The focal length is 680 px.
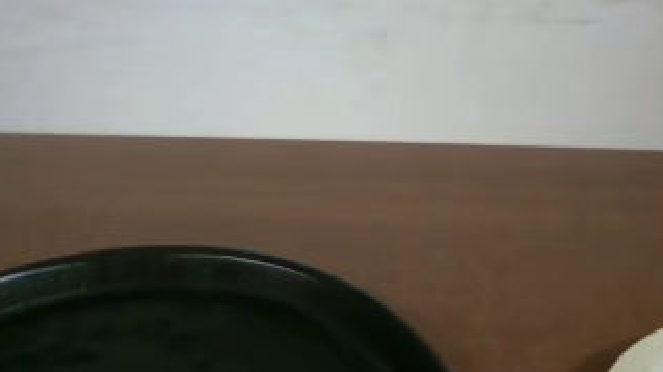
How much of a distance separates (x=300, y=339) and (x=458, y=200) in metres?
0.201

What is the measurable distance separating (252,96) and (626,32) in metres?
0.333

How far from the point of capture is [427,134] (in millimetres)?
624

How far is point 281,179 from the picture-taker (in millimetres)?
572

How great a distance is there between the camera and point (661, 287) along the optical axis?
15.86 inches

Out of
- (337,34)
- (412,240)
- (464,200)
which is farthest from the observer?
(337,34)

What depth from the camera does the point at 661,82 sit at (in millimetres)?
565

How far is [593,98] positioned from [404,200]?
203 millimetres

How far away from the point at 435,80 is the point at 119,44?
0.289 metres

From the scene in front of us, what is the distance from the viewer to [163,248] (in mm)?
439

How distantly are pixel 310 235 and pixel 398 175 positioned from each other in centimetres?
11.7

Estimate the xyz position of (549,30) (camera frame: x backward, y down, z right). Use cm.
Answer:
(-56.5, -13.2, 18.5)

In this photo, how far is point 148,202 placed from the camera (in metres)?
0.549

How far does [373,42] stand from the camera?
596 mm

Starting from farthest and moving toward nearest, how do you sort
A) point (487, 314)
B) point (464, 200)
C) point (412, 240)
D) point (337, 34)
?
point (337, 34), point (464, 200), point (412, 240), point (487, 314)

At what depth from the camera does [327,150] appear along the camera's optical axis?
0.623m

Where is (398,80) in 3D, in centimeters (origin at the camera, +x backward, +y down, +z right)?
(-60.7, -9.4, 6.1)

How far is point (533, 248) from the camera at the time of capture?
0.455 m

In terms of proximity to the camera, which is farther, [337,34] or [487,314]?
[337,34]

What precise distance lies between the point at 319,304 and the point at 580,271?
174 mm

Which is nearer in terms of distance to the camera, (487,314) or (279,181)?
(487,314)

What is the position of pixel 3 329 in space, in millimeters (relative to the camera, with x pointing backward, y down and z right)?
(-401, 84, -190)
